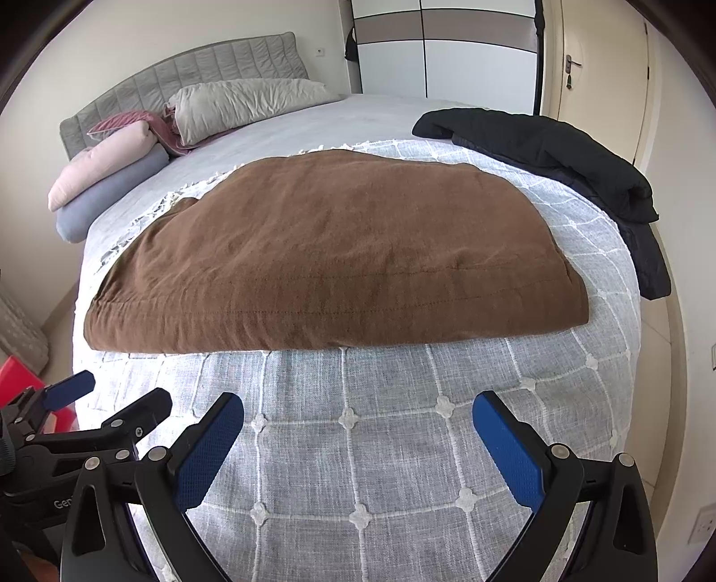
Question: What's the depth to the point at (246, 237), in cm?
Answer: about 30 cm

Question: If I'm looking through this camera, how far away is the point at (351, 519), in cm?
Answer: about 14 cm

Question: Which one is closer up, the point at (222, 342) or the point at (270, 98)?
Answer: the point at (222, 342)

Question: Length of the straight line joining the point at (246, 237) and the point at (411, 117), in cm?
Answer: about 75 cm

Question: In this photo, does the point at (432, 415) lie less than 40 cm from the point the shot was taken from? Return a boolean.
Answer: true

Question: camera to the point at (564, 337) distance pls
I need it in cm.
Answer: about 21 cm

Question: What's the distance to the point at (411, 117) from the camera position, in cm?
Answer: about 73 cm

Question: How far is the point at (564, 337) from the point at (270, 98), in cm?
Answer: about 143 cm

